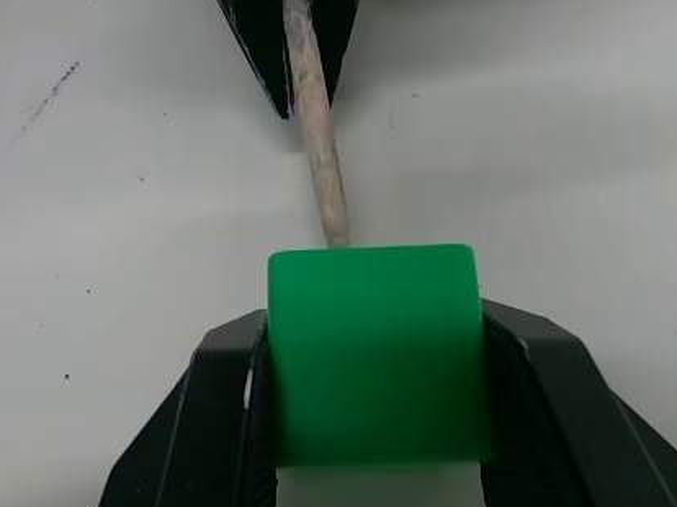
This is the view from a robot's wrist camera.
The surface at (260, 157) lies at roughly 120 millimetres from the camera.
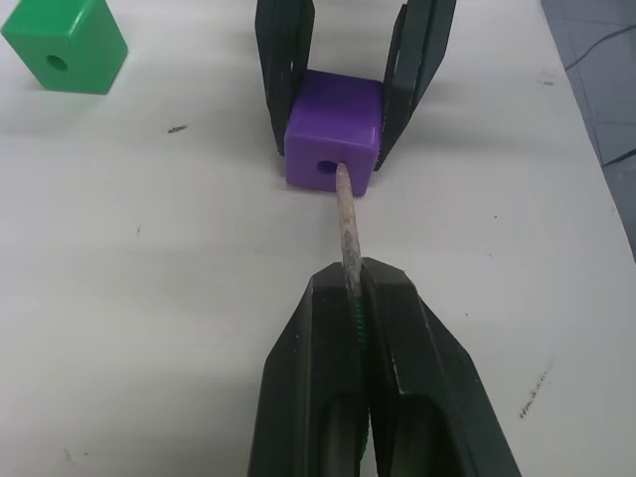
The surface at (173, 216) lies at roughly 133 millimetres from the camera.
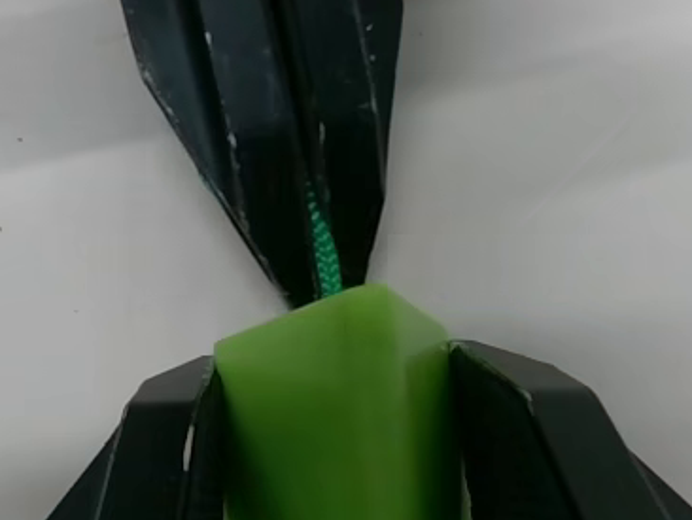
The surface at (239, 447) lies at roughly 87 millimetres from the camera.
